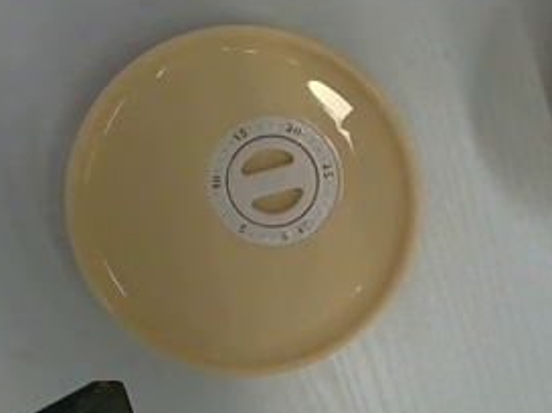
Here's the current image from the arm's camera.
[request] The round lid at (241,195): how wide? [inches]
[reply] 4.5 inches.
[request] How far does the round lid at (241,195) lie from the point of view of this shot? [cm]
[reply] 25.8 centimeters.
